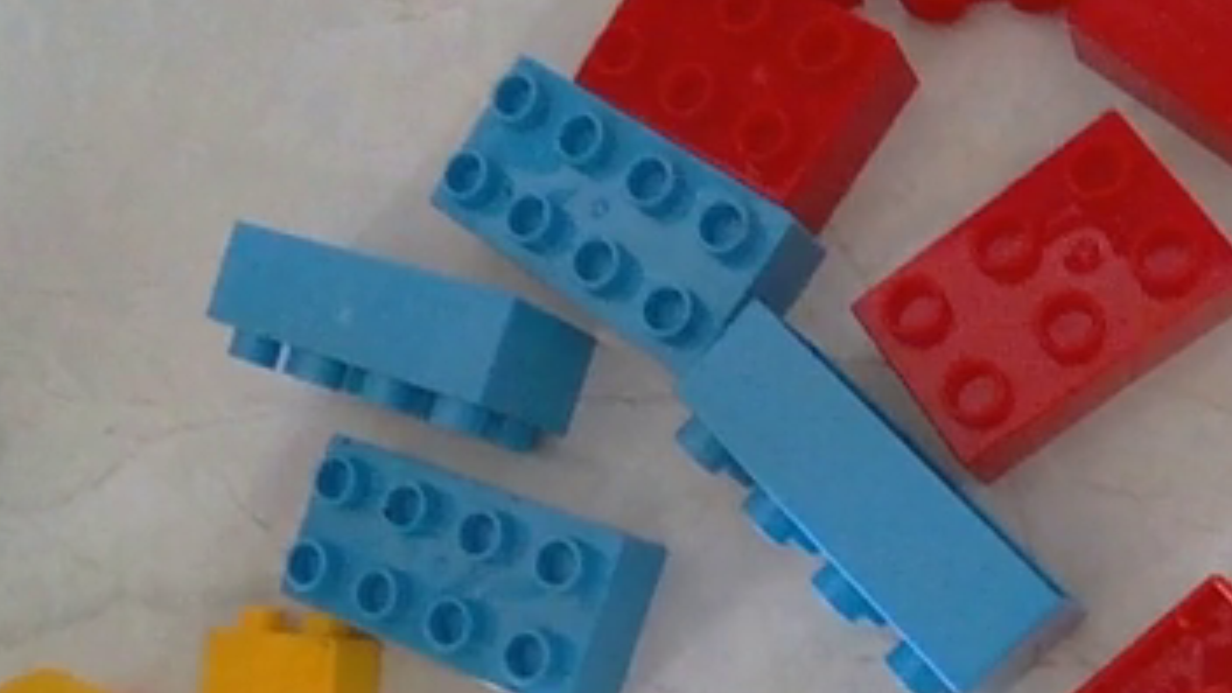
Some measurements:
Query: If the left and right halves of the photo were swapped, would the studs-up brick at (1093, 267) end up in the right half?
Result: no
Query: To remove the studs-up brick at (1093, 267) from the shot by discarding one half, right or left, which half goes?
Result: right
